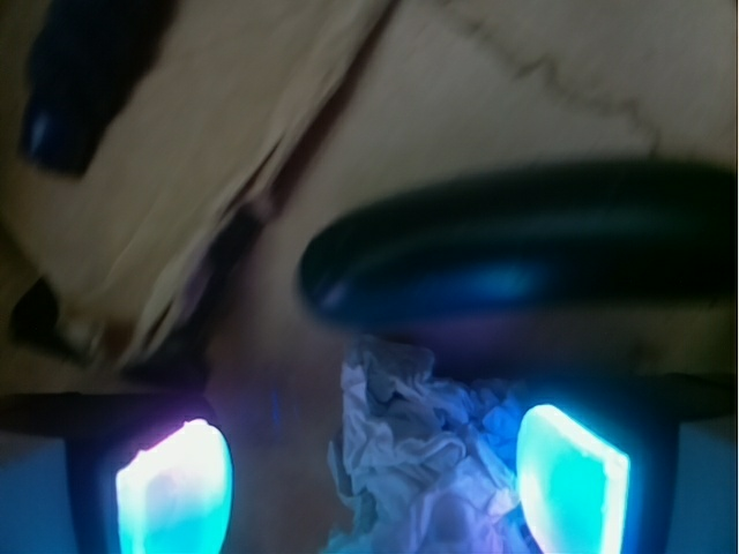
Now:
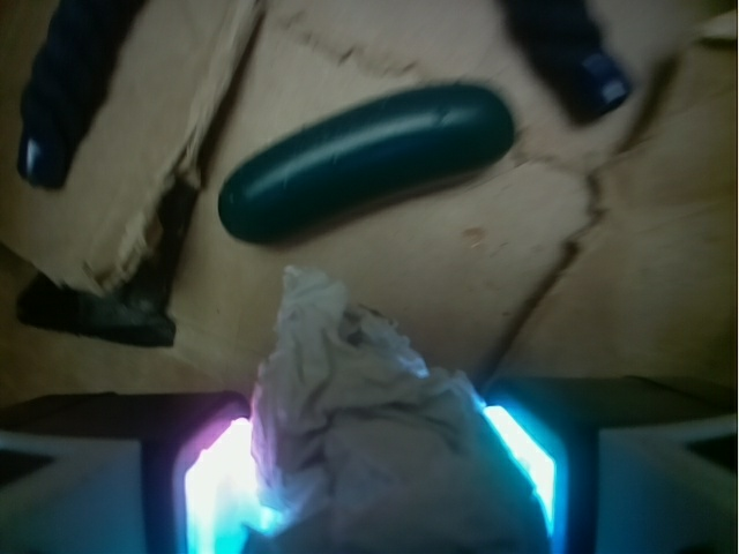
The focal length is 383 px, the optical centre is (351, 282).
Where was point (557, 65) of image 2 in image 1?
moved
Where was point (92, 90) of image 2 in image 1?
[133, 50]
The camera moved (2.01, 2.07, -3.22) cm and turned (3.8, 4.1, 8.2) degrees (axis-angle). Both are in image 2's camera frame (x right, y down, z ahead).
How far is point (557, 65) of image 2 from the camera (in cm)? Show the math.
Match in image 1: it moved, so can't triangulate
Depth ≈ 8.8 cm
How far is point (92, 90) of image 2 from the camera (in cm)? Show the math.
Match in image 1: (133, 50)
Lens distortion: too large to triangulate
Depth ≈ 10.2 cm
